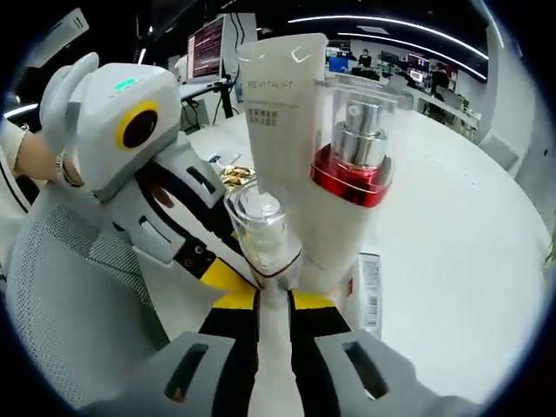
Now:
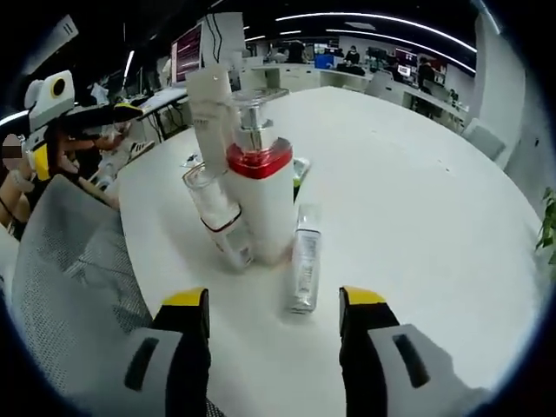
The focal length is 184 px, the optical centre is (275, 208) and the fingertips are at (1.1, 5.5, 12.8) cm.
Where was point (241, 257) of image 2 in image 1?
[286, 296]
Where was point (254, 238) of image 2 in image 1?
[309, 264]
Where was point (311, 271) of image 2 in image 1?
[376, 301]
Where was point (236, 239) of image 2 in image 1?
[288, 278]
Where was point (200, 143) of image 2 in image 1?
[254, 144]
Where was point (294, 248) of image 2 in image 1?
[354, 274]
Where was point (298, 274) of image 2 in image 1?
[363, 306]
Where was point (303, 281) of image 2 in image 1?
[369, 314]
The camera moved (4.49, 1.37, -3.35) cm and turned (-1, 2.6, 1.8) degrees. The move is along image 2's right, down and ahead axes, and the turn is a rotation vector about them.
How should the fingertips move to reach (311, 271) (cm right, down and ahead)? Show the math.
Same point in image 1: (376, 301)
Lens distortion: too large to triangulate
Depth ≈ 15.5 cm
Right of the camera ≈ 3.2 cm
Down from the camera ≈ 5.5 cm
From the fingertips = (right, down, depth) − fingertips = (3.2, 5.5, 15.5) − (1.1, 5.5, 12.8) = (2.1, 0.0, 2.7) cm
Between the fingers? no
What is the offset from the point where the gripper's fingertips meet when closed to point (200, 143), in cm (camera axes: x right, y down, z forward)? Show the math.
Same point in image 1: (254, 144)
Lens distortion: too large to triangulate
Depth ≈ 14.7 cm
Right of the camera ≈ -6.7 cm
Down from the camera ≈ -5.8 cm
From the fingertips = (right, down, depth) − fingertips = (-6.7, -5.8, 14.7) − (1.1, 5.5, 12.8) = (-7.8, -11.3, 1.9) cm
Between the fingers? no
